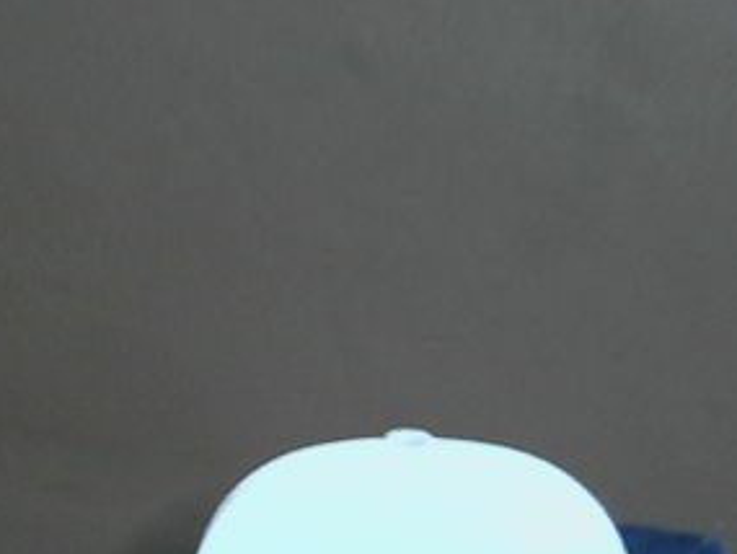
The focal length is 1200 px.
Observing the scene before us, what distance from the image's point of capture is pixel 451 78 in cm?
16.2

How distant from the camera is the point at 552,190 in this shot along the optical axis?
166 millimetres

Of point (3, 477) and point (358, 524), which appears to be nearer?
point (358, 524)

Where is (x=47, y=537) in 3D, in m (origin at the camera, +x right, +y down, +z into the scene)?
(-0.045, 0.036, 0.169)

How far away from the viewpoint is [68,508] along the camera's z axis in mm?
168

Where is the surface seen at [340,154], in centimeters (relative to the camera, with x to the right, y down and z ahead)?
(-0.4, -1.7, 16.3)

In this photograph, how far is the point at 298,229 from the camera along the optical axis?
0.164 m

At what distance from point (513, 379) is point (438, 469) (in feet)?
0.129

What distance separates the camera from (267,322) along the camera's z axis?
0.166 m

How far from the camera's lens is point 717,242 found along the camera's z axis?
16.8 centimetres

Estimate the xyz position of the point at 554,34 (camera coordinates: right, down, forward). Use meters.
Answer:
(0.025, -0.033, 0.162)

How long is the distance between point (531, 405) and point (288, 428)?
0.034 meters

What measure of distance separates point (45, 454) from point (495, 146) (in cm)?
7.5

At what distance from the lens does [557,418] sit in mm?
171

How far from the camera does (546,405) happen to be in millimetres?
170

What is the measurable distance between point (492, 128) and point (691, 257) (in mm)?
33

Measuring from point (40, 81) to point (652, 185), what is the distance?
8.5 centimetres

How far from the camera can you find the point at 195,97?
6.32 inches

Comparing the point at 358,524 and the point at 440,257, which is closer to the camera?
the point at 358,524

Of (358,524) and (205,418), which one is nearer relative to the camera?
(358,524)

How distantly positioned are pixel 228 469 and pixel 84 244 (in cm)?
3.7
